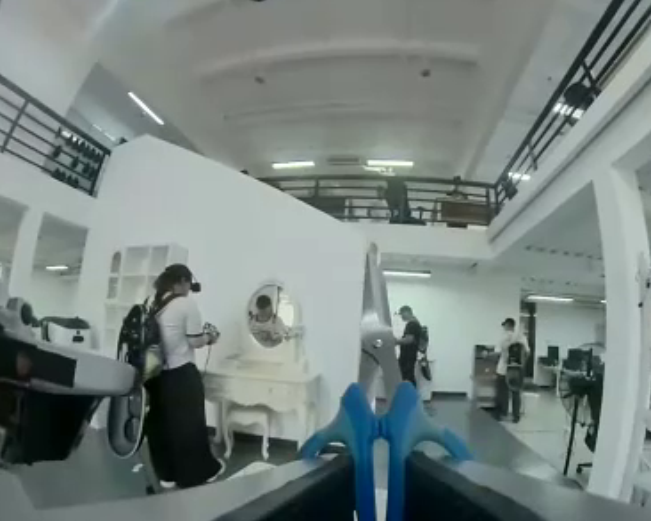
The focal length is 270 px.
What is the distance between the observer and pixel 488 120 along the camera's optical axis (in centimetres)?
416.0

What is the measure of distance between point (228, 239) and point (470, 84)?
545.2cm

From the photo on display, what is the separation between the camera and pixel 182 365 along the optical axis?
1609 mm

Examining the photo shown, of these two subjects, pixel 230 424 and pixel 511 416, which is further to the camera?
pixel 511 416

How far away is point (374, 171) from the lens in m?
7.82

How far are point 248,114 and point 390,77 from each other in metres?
3.47

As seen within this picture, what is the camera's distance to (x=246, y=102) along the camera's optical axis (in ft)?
20.17

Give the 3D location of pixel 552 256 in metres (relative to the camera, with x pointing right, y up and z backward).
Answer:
(3.734, 0.226, -3.551)

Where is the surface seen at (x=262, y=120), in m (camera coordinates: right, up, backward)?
(-1.648, 3.544, -6.732)

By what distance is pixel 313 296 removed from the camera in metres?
2.51

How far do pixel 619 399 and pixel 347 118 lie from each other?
7.10m

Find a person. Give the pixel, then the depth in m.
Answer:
[175, 377], 1.556 m

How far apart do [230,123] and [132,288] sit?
18.400 ft

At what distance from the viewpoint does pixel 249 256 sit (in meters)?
2.73

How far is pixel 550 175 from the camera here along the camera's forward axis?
1939 mm

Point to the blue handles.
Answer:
(379, 434)

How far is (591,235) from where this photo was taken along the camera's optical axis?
2.52 metres

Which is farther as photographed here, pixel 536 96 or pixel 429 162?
pixel 429 162

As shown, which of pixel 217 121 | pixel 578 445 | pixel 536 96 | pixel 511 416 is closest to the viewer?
pixel 578 445
